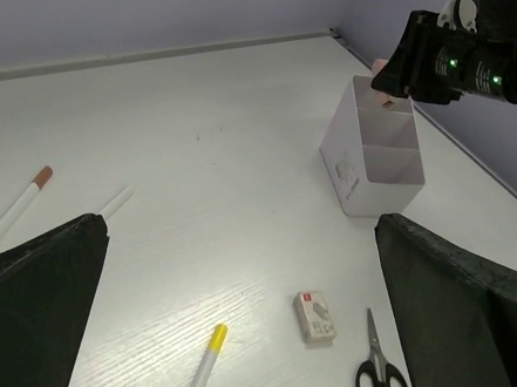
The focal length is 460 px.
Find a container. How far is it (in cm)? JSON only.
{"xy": [378, 150], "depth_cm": 61.0}
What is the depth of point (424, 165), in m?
0.77
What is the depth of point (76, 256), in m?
0.13
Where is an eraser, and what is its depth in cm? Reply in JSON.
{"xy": [315, 317], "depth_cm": 49.7}
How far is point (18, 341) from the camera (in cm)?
9.6
